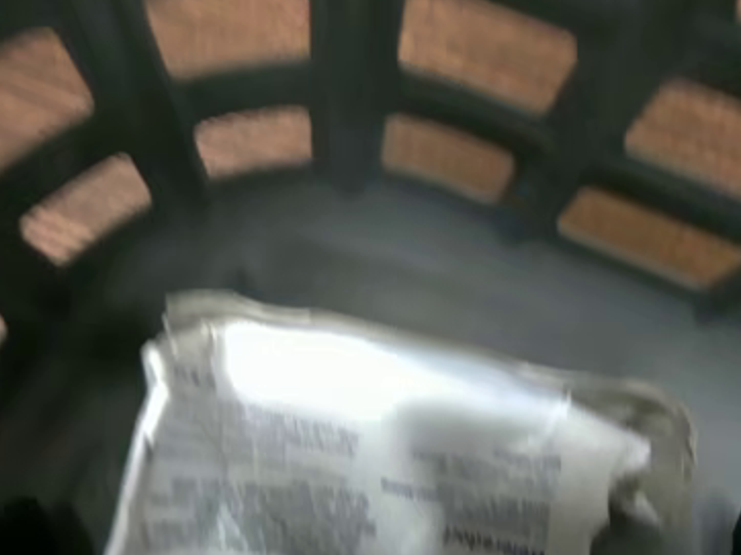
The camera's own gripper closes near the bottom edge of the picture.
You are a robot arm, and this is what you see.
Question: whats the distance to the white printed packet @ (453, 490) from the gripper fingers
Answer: 1.1 cm

